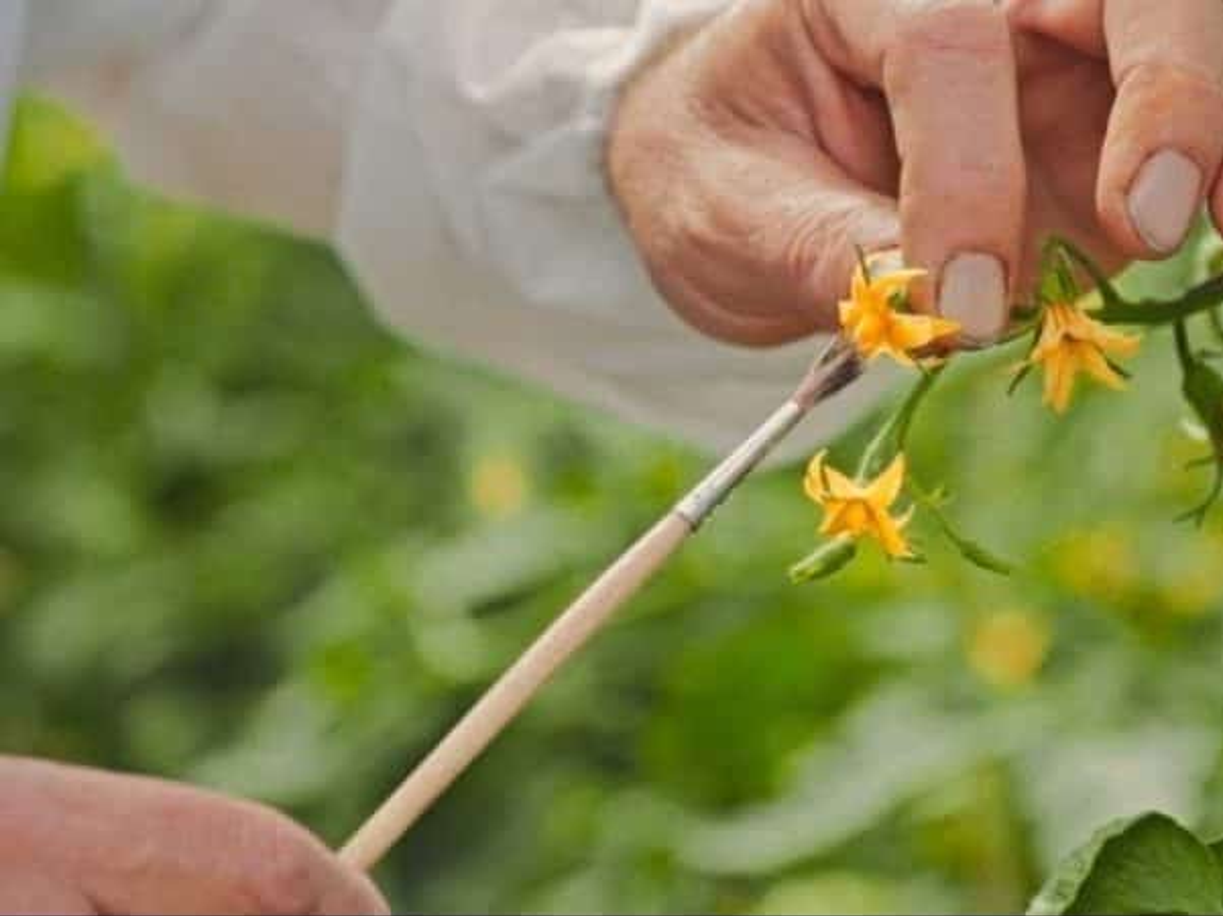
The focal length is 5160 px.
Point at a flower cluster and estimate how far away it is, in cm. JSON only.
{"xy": [1097, 359], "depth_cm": 84.8}
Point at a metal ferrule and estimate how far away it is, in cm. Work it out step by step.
Pixel: (737, 467)
Opposite edges: (684, 520), (798, 404)
Span in pixels = √((798 - 684)² + (520 - 404)²) = 163 px
Real span ≈ 2.7 cm
Depth = focal length · real span / span in pixels = 5160 · 2.7 / 163 = 85.5 cm
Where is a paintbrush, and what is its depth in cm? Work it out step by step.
Pixel: (589, 613)
Opposite edges: (344, 862), (849, 349)
Span in pixels = √((849 - 344)² + (862 - 349)²) = 720 px
Real span ≈ 11.9 cm
Depth = focal length · real span / span in pixels = 5160 · 11.9 / 720 = 85.3 cm
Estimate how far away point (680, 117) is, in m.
1.067
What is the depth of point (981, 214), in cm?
86.4
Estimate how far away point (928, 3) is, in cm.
90.9
